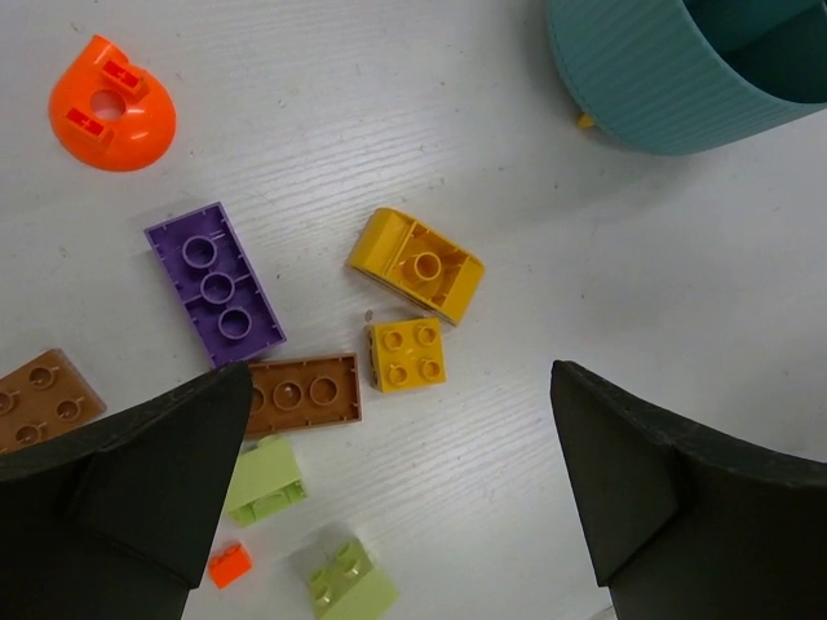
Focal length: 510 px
Could you work out how the purple oblong plastic brick at pixel (x=197, y=246) must move to reach the ribbed teal round plastic tub at pixel (x=636, y=61), in terms of the camera's left/right, up/down and forward/back? Use cm. Answer: 18.7 centimeters right; 8.4 centimeters up; 1.4 centimeters forward
Which horizontal direction does the yellow brick at pixel (x=406, y=349) take toward the ribbed teal round plastic tub at pixel (x=636, y=61) in this image, right or left? Answer: right
For the yellow brick at pixel (x=406, y=349) to reach the ribbed teal round plastic tub at pixel (x=636, y=61), which vertical direction in the image does it need to move? Answer: up
